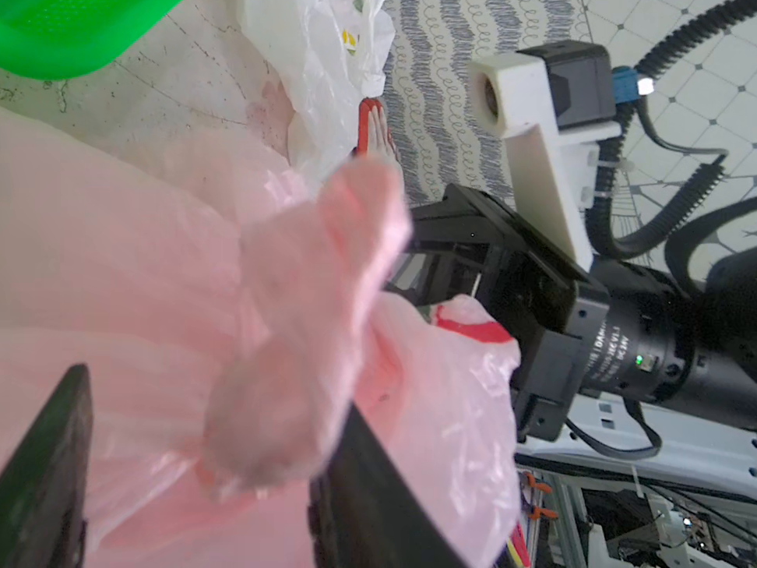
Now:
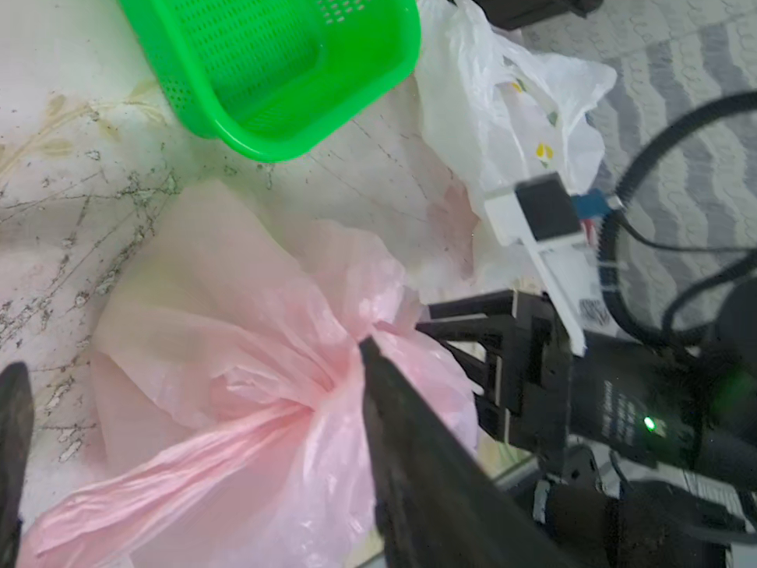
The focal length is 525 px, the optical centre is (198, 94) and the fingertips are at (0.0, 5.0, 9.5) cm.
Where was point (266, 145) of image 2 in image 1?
[56, 52]
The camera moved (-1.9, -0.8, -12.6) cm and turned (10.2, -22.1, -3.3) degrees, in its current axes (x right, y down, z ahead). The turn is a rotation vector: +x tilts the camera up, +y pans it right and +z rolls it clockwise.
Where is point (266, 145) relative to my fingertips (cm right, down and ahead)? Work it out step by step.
Same point in image 1: (56, 52)
Lens distortion: small
Corrected for the turn = (56, 52) rotated by (-10.2, 22.1, 3.3) degrees = (262, 145)
Parallax in x = 262 - 266 = -4 px, too small to triangulate
Depth ≈ 36.0 cm
Right of the camera ≈ 4.7 cm
Down from the camera ≈ 3.3 cm
From the fingertips = (right, down, depth) - fingertips = (4.7, 3.3, 36.0) - (0.0, 5.0, 9.5) = (4.7, -1.7, 26.5) cm
Between the fingers? no
